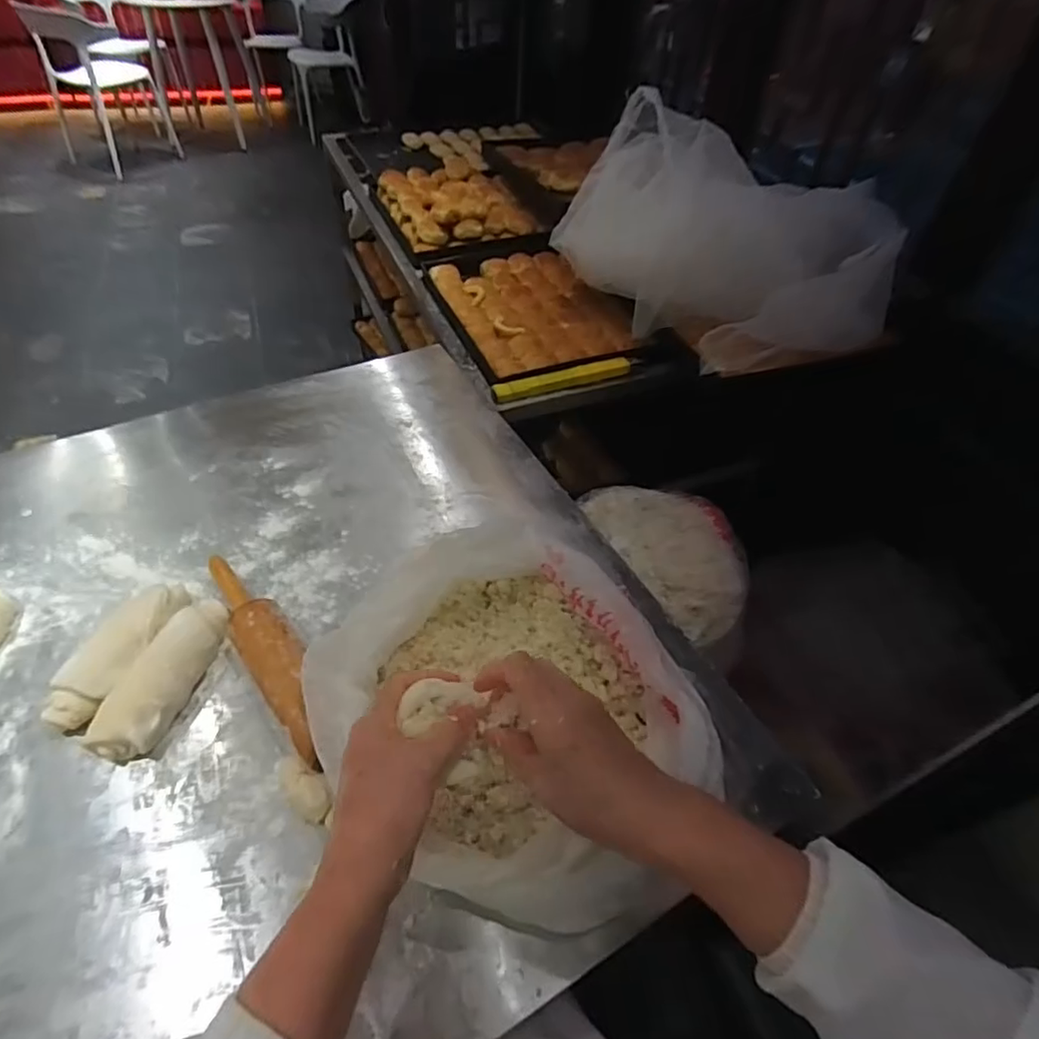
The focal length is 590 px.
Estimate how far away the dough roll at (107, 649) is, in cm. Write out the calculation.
Edge pixels: (169, 584), (50, 725)
Actual size: about 16.9 cm
Size in pixels = sqrt((169 - 50)^2 + (725 - 584)^2) = 185 px
Depth = focal length * actual size / size in pixels = 590 * 16.9 / 185 = 53.9 cm
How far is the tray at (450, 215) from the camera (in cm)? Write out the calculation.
Edge pixels: (377, 179), (542, 230)
Actual size: about 39.1 cm
Size in pixels = sqrt((542 - 377)^2 + (230 - 179)^2) = 173 px
Depth = focal length * actual size / size in pixels = 590 * 39.1 / 173 = 133.3 cm
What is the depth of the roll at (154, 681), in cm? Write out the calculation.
Edge pixels: (220, 603), (103, 758)
Actual size: about 17.5 cm
Size in pixels = sqrt((220 - 103)^2 + (758 - 603)^2) = 194 px
Depth = focal length * actual size / size in pixels = 590 * 17.5 / 194 = 53.2 cm
